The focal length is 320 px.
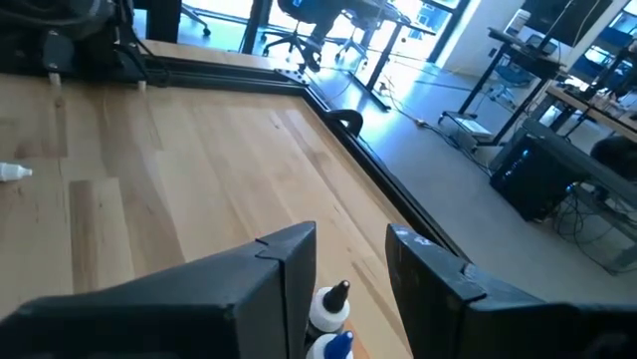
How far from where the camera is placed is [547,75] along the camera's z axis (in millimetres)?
2756

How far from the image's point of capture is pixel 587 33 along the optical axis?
2.631 meters

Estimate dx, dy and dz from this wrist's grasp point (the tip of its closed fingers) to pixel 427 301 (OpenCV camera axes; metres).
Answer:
(0.013, 0.009, -0.036)

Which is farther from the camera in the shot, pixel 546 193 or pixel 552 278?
pixel 546 193

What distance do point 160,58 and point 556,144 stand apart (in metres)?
2.915

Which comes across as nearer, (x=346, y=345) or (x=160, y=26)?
(x=346, y=345)

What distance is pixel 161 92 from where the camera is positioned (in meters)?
0.526

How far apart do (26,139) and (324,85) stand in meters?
3.062

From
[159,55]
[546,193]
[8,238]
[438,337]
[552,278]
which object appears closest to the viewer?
[438,337]

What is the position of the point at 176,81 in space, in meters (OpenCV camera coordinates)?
(-0.256, -0.170, 0.552)

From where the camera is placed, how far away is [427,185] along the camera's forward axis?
238.1 cm

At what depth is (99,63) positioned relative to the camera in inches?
18.91

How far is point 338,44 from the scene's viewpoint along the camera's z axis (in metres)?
3.922

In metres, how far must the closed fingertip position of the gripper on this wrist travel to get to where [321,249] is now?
0.292

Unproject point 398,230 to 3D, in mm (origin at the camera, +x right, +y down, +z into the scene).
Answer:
(22, 15, 98)

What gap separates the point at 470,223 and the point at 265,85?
1.970 m

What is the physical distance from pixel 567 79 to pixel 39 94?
3.569 meters

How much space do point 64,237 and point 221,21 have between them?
3398 millimetres

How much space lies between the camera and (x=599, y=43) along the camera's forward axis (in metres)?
2.724

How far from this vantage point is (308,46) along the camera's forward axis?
10.290ft

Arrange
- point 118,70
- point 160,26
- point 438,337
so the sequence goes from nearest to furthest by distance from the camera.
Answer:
point 438,337
point 118,70
point 160,26

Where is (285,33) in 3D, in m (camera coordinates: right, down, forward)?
(-0.387, -1.405, 3.089)

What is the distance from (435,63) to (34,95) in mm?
5117

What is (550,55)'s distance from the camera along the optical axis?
273.3 centimetres

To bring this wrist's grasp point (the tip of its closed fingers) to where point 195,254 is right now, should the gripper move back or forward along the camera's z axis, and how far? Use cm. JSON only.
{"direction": "forward", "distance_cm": 21.8}

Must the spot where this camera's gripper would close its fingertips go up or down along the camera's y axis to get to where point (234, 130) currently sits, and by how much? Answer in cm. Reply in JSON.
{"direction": "up", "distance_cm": 9.9}

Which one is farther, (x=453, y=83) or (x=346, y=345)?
(x=453, y=83)
